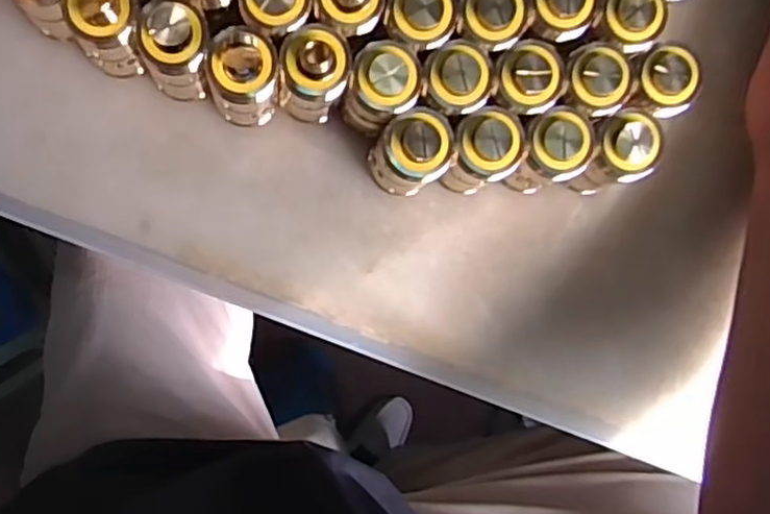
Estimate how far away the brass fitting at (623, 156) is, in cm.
40.9
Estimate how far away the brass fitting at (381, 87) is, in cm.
40.3
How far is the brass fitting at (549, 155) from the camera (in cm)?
41.2
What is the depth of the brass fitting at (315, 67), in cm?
40.0
